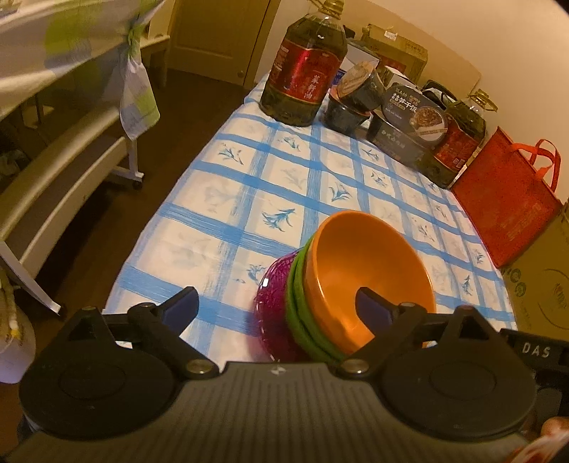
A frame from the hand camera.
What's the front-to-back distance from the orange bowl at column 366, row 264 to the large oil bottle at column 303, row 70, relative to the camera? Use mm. 264
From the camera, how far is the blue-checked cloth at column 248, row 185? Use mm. 445
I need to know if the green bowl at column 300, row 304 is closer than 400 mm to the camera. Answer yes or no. yes
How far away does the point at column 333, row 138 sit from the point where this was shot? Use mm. 676
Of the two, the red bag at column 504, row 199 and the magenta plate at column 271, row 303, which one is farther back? red bag
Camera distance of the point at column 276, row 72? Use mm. 585
